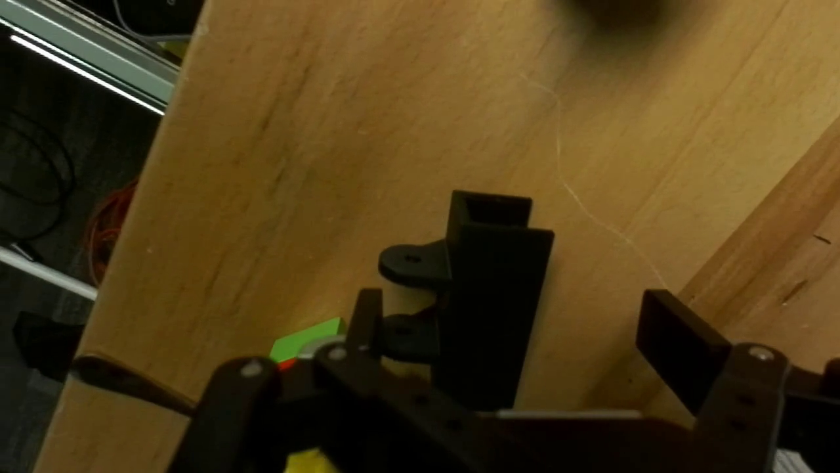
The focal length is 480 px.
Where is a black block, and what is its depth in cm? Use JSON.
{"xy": [496, 295], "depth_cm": 16.3}
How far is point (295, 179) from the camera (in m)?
0.182
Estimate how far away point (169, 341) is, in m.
0.210
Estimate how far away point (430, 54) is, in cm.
16.5
